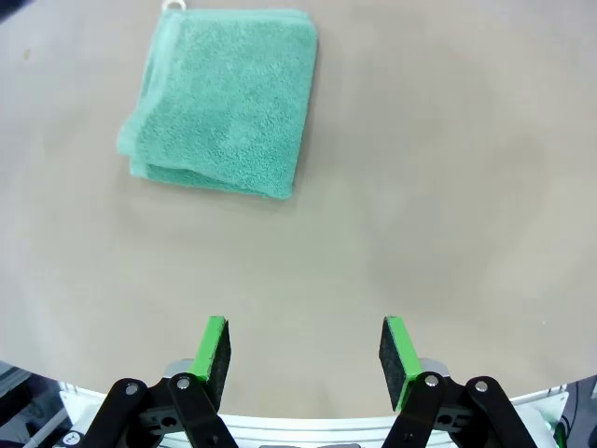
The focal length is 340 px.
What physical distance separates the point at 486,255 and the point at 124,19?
0.48 meters

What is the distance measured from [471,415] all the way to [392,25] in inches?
12.69

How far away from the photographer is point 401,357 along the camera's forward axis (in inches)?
4.19

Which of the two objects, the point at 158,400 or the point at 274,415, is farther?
the point at 274,415

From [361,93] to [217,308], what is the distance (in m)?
0.26

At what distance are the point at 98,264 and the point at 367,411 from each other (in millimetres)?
365

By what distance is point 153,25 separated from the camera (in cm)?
30.4

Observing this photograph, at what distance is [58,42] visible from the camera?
0.32 m

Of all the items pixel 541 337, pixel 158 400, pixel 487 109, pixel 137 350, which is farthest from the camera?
pixel 137 350

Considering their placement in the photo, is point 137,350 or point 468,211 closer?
point 468,211

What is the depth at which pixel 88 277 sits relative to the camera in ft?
1.20

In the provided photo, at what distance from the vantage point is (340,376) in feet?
1.14

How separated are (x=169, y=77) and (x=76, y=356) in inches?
15.77

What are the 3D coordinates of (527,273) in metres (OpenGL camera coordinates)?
(0.243, -0.047, -0.302)

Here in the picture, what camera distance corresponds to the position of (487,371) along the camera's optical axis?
0.33m

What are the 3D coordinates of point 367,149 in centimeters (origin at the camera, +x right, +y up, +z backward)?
(6.3, 7.3, -30.3)

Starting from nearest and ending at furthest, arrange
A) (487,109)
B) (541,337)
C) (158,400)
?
1. (158,400)
2. (487,109)
3. (541,337)

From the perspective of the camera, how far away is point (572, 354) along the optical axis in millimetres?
309

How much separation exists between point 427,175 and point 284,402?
294 mm

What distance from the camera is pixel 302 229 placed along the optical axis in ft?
1.06

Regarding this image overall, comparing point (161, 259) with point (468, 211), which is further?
point (161, 259)

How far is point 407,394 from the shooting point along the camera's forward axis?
0.10 m

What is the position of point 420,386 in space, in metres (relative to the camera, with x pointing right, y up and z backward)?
(0.036, -0.048, -0.090)
